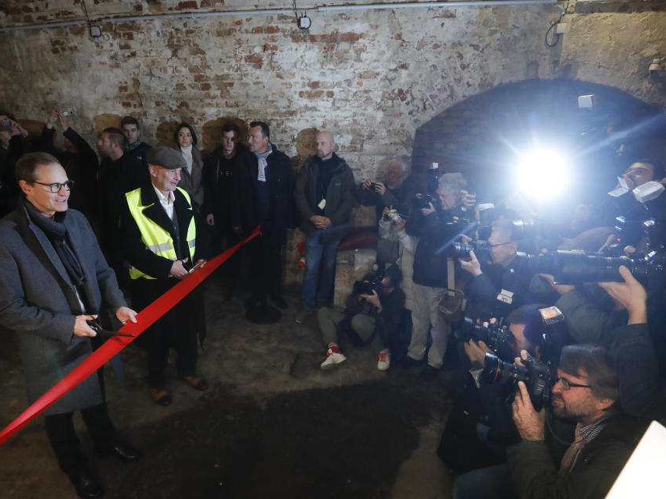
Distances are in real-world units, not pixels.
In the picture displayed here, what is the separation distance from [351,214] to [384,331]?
5.68 ft

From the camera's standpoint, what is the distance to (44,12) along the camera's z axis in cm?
466

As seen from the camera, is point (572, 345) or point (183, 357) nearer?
point (572, 345)

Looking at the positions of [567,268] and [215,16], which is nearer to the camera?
[567,268]

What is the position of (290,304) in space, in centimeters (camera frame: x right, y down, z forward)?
(-53, 70, 485)

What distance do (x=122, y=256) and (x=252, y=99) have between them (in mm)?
2548

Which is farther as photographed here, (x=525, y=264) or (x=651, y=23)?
(x=651, y=23)

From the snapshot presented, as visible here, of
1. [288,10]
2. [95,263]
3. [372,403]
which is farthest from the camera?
[288,10]

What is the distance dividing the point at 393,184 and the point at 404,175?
10.1 inches

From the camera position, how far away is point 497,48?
3.99m

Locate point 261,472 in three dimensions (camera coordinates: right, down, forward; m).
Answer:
(-0.50, 1.58, 2.68)

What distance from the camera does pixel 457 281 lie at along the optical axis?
3.23m

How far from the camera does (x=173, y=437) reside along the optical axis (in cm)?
296

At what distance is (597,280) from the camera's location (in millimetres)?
2004

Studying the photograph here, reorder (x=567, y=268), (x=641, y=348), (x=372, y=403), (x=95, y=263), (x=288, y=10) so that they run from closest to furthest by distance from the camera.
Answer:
(x=641, y=348) → (x=567, y=268) → (x=95, y=263) → (x=372, y=403) → (x=288, y=10)

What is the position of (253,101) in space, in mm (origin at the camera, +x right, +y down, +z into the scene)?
(-966, -1804, 4636)

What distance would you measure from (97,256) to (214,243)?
2.26 meters

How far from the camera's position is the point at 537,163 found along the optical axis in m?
4.41

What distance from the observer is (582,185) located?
3286mm

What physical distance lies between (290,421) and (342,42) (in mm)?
3939

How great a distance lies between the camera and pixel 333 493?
255cm

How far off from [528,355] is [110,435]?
9.43 feet

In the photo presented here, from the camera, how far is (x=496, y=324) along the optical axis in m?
2.40
